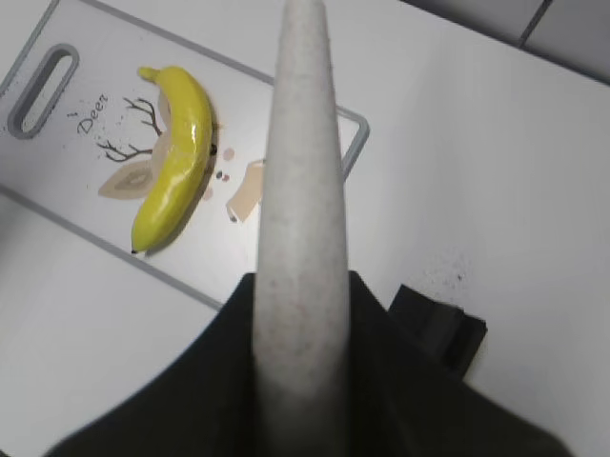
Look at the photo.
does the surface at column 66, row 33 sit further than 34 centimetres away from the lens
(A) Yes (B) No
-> A
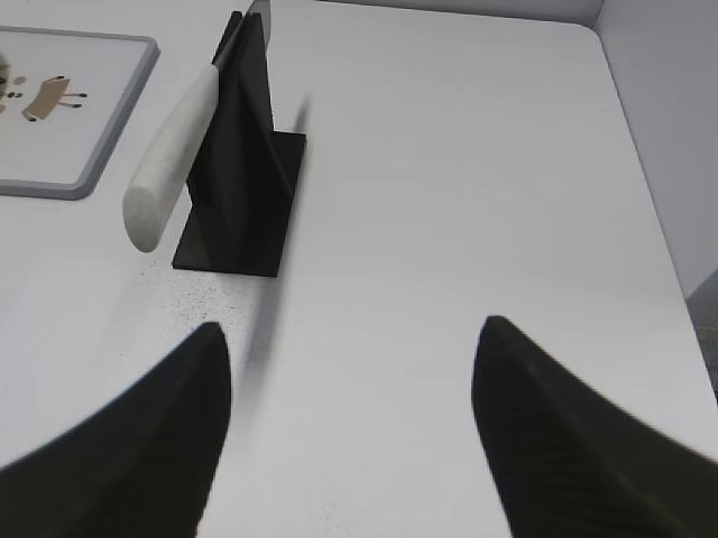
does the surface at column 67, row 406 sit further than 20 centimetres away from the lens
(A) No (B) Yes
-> B
